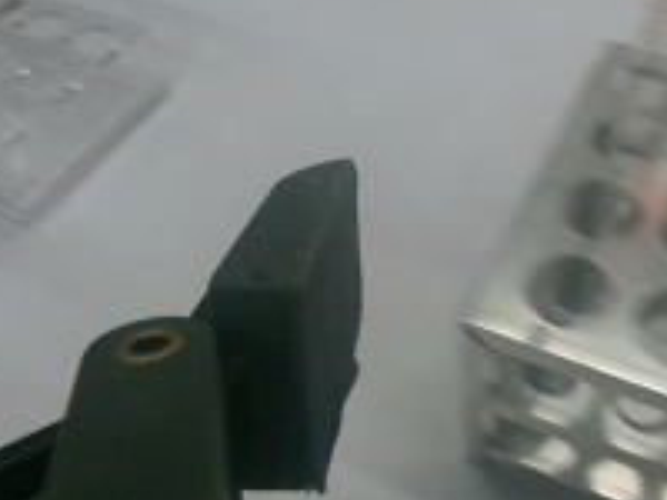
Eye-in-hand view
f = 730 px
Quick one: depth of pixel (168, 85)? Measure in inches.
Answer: That's 12.6 in.
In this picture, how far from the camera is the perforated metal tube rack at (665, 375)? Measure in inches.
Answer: Looks like 5.1 in.
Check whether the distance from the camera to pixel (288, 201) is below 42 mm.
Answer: No
